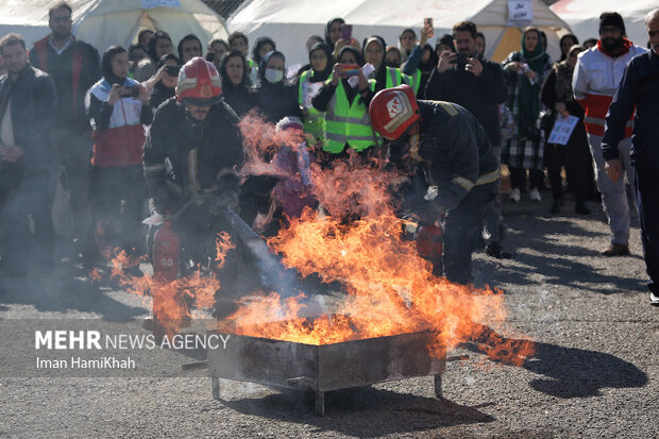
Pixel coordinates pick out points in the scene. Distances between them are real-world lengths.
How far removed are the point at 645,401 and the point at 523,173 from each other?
849 cm

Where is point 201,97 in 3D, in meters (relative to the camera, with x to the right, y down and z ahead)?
(-0.95, -0.90, 6.68)

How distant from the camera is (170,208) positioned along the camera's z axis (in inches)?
271

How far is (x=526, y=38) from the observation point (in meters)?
13.4

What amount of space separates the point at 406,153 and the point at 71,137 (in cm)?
445

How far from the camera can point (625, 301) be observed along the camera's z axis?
7.82m

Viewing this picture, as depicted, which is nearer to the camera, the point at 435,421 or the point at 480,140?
the point at 435,421

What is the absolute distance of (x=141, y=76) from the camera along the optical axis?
34.9 feet

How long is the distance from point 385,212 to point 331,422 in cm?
344

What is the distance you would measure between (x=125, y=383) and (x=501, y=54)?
1304 centimetres

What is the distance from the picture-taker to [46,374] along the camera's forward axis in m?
6.06

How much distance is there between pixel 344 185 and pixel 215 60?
3120 millimetres

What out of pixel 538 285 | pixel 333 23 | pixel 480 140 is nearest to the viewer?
pixel 480 140

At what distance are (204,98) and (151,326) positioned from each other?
1805mm

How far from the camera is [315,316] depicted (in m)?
5.77

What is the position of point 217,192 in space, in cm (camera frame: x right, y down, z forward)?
(-85, -20, 687)

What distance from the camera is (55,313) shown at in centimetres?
773

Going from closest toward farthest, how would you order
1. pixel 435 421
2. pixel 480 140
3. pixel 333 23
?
pixel 435 421 → pixel 480 140 → pixel 333 23

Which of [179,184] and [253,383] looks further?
[179,184]

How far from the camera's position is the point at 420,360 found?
537cm

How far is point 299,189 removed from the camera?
9016mm

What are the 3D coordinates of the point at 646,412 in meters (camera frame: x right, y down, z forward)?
(1.80, 1.10, 5.14)

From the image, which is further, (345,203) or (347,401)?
(345,203)
